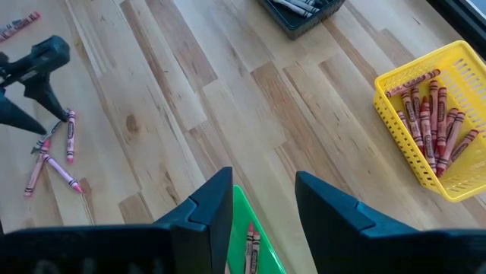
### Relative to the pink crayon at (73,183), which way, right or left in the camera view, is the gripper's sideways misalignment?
Right.

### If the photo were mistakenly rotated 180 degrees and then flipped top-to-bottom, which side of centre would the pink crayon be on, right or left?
Right.

